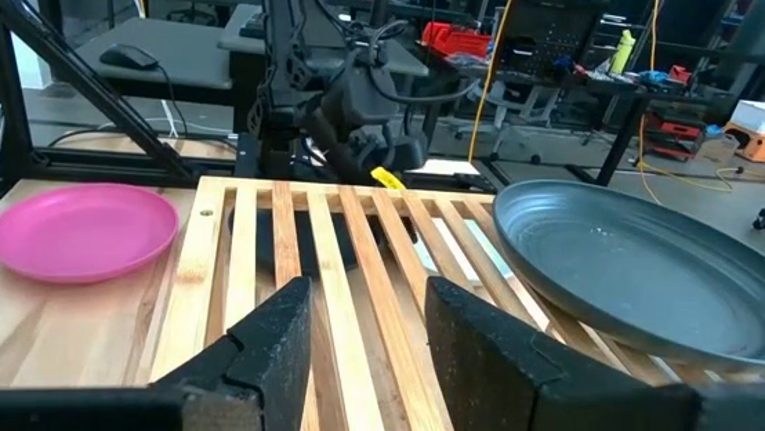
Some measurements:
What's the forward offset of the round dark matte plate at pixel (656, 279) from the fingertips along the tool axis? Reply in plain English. Measured along the approach axis, the fingertips are short of the round dark matte plate at pixel (656, 279) by 16.8 cm.
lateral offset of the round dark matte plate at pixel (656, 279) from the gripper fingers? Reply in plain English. To line the gripper up with the round dark matte plate at pixel (656, 279), it needs to move 20.6 cm to the right.
